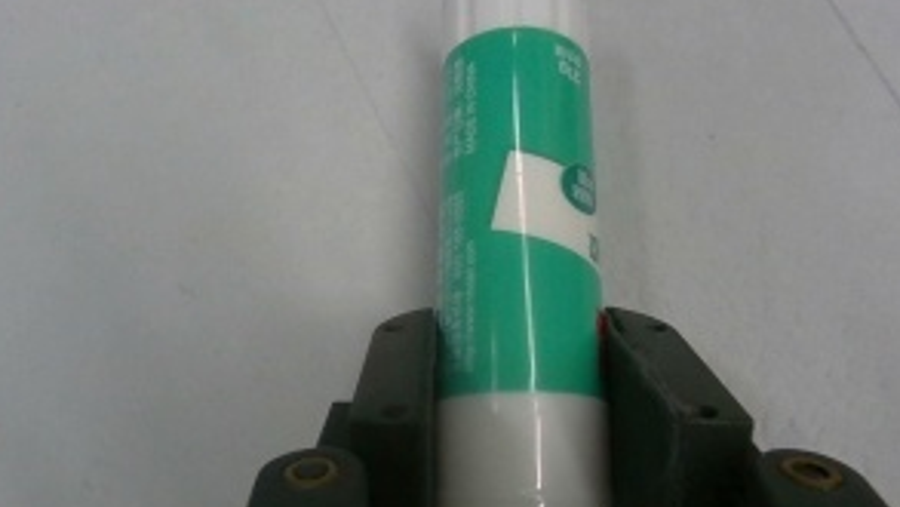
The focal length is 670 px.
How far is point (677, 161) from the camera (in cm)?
12.6
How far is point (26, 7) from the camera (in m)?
0.128
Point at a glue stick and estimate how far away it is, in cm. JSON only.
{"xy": [520, 407], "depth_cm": 7.6}
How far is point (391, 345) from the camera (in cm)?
8.6
